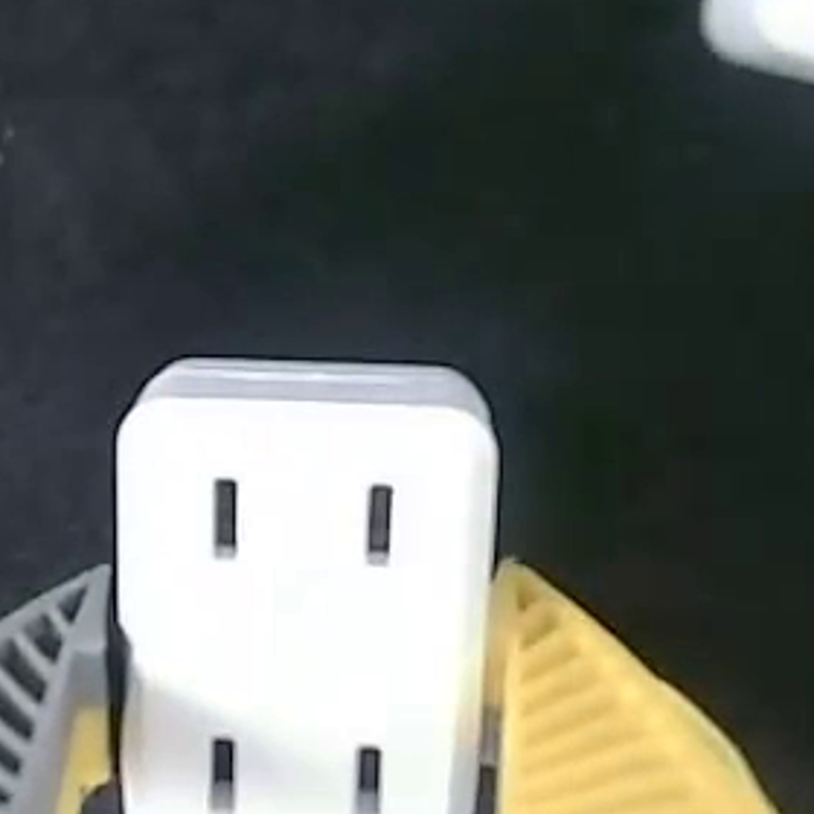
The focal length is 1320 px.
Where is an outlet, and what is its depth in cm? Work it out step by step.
Position in the image: (300, 498)
Edges: (132, 678), (481, 678)
Span in pixels = 481 − 132 = 349 px
Physical span ≈ 2.8 cm
Distance = focal length × physical span / span in pixels = 1320 × 2.8 / 349 = 10.6 cm
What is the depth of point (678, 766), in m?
0.095
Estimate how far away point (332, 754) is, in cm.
10.7
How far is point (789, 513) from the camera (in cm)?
11.3
